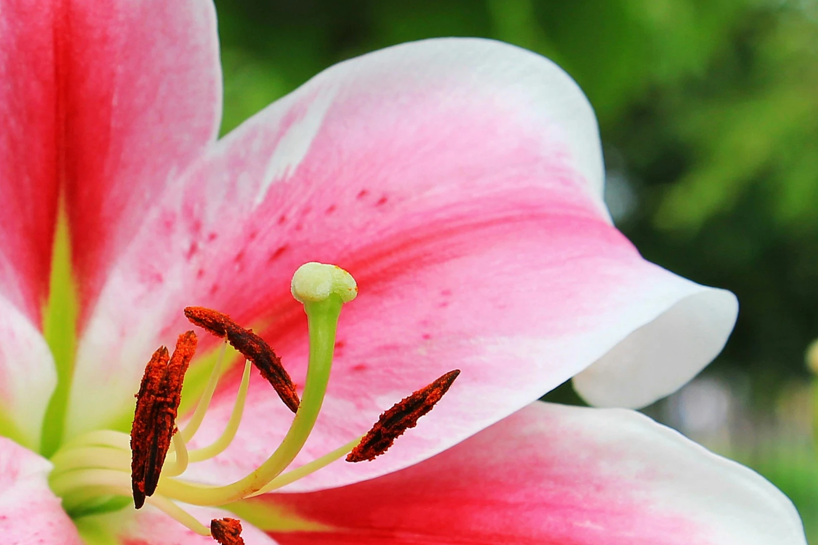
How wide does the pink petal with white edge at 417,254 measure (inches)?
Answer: Roughly 2 in
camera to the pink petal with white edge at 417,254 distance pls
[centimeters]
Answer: Roughly 22 cm
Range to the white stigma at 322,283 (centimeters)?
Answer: Roughly 20 cm
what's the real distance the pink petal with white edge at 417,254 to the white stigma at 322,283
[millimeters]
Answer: Roughly 26 mm
